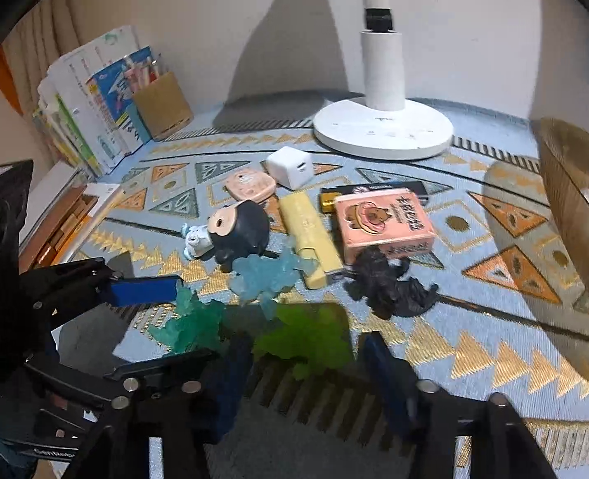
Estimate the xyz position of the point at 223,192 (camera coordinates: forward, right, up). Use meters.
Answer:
(0.236, -0.069, 0.046)

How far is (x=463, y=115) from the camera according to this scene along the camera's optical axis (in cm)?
26.0

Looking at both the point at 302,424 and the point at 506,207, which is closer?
the point at 302,424

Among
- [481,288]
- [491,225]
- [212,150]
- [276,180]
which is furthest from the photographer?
[212,150]

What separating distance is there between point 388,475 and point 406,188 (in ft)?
0.59

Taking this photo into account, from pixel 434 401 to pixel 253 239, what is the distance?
125 millimetres

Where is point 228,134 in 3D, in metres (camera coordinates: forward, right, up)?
(0.339, -0.096, 0.154)

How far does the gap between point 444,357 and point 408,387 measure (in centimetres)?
5.3

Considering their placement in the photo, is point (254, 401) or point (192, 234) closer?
point (254, 401)

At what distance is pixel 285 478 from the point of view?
0.260 ft

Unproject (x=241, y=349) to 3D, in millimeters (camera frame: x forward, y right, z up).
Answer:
(97, -23, -45)

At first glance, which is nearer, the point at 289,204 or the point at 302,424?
the point at 302,424

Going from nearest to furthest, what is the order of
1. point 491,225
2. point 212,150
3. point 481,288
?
point 481,288
point 491,225
point 212,150

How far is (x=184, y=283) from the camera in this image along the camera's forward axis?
17.1cm

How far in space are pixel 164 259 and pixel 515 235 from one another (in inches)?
11.10

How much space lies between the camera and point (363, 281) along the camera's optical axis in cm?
13.1

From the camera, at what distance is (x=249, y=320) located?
0.14 meters

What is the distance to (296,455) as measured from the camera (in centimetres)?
8.7

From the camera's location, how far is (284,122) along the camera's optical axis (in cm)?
32.1

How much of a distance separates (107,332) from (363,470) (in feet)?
0.67

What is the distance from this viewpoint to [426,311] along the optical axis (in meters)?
0.12

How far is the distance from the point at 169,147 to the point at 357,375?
0.43m

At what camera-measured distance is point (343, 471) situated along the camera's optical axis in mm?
77
